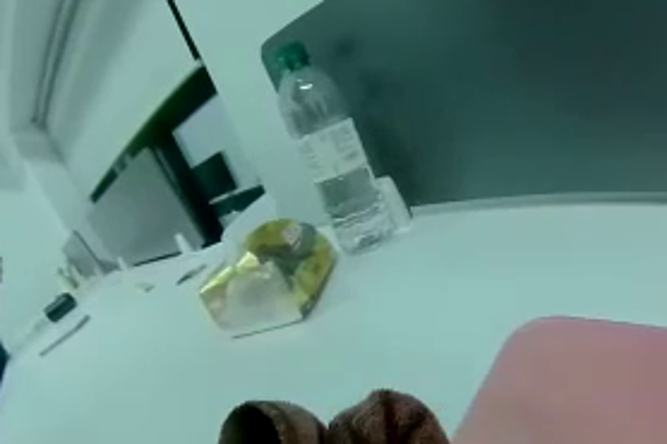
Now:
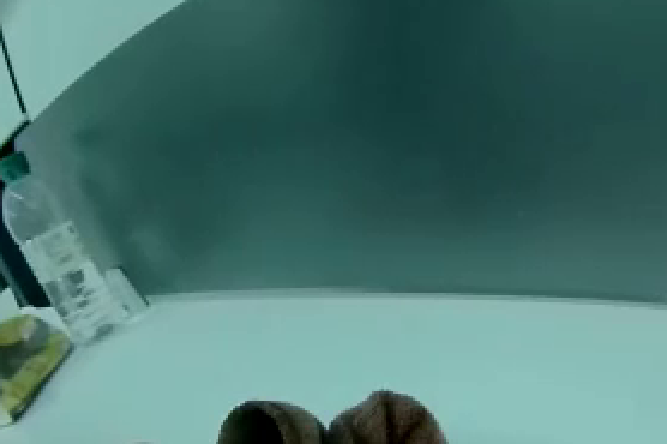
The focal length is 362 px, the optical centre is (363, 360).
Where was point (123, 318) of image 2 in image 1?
[390, 228]
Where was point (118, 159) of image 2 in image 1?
[425, 53]
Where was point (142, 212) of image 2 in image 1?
[444, 110]
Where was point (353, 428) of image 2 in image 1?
on the gripper
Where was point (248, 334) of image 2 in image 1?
[587, 231]
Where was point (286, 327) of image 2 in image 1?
[628, 225]
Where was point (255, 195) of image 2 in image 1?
[601, 93]
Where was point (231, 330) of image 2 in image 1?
[560, 227]
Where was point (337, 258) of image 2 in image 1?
out of view
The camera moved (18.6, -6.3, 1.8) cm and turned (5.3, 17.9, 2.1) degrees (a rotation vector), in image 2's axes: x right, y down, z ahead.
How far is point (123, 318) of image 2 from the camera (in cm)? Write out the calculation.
In image 1: (390, 228)
Lens distortion: too large to triangulate
Depth ≈ 38.1 cm
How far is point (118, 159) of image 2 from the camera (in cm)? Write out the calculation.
In image 1: (425, 53)
Lens distortion: too large to triangulate
Depth ≈ 27.7 cm
